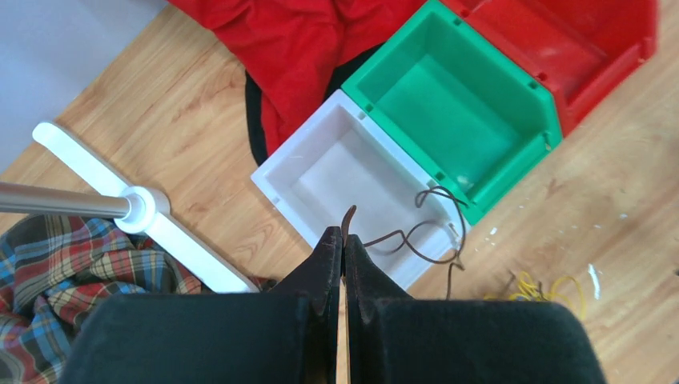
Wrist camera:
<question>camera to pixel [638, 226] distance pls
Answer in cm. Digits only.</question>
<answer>34</answer>
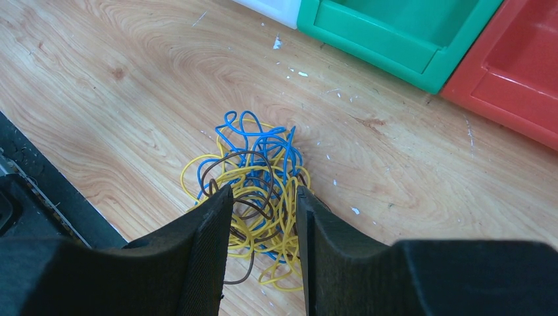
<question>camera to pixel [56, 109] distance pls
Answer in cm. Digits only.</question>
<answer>31</answer>
